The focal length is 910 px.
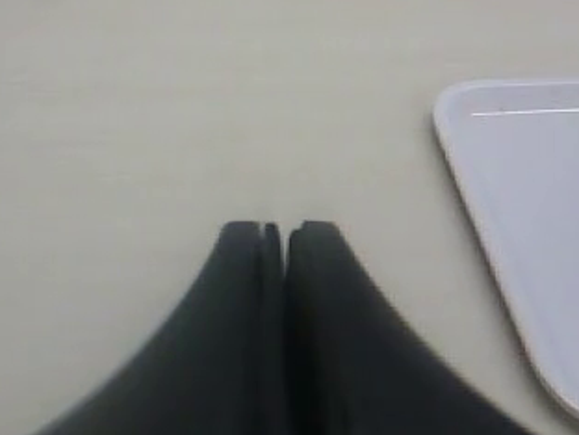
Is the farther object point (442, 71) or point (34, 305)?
point (442, 71)

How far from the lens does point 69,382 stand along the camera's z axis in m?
0.33

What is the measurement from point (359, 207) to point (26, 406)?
15.5cm

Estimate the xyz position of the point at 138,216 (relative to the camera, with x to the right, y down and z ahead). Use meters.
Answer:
(-0.063, -0.001, 0.386)

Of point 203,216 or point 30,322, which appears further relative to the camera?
point 203,216

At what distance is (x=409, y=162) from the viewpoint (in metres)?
0.42

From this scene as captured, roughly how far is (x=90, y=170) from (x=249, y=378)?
1.111 feet

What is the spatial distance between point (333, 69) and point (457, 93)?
67mm

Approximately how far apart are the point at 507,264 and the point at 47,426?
180 millimetres

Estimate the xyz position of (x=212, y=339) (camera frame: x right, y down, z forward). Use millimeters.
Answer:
(-7, 11, 87)

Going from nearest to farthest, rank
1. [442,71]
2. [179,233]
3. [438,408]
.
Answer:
[438,408] → [179,233] → [442,71]

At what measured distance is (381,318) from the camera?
0.09 metres

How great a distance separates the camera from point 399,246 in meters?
0.38

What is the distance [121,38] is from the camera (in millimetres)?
487

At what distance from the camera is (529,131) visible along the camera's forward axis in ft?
1.44

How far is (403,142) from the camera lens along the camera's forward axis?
428 millimetres

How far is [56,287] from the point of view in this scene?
0.36 m

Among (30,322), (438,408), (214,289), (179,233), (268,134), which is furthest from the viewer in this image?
(268,134)

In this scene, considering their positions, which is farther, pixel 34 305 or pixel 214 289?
pixel 34 305

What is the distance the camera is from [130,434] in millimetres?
70

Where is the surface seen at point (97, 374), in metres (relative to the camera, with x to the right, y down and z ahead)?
(-0.066, 0.053, 0.329)

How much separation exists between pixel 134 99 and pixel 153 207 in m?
0.08
